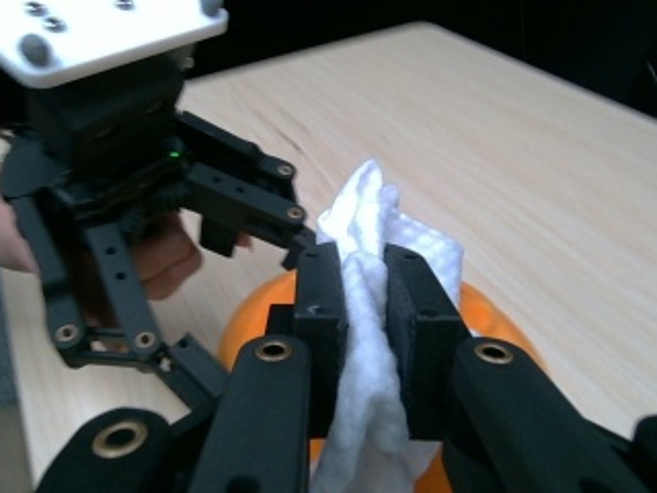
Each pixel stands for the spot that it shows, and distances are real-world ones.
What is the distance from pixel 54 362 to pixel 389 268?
0.821 feet

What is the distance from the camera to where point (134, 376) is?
254 millimetres

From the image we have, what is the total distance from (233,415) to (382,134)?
0.42 meters

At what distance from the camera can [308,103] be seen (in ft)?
1.62

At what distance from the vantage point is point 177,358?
0.433ft

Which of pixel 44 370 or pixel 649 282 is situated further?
pixel 649 282

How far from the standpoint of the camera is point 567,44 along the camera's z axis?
1.47 meters

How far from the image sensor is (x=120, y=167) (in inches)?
6.22

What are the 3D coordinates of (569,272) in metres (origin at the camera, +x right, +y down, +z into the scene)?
(0.169, 0.018, 0.319)

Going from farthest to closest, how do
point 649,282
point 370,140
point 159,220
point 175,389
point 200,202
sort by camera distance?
point 370,140, point 649,282, point 159,220, point 200,202, point 175,389

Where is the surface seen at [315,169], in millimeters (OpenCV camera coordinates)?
(-12, -70, 404)

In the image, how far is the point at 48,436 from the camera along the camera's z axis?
22.8cm

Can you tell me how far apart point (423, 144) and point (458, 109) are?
0.276 ft

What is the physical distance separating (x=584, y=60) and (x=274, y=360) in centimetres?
174.1

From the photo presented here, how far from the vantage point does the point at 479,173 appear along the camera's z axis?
0.40 m

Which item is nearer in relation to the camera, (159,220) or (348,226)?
(348,226)

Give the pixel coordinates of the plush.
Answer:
(497, 323)

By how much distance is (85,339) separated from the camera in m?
0.13

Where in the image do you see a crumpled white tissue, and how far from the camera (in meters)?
(370, 237), 0.108 meters
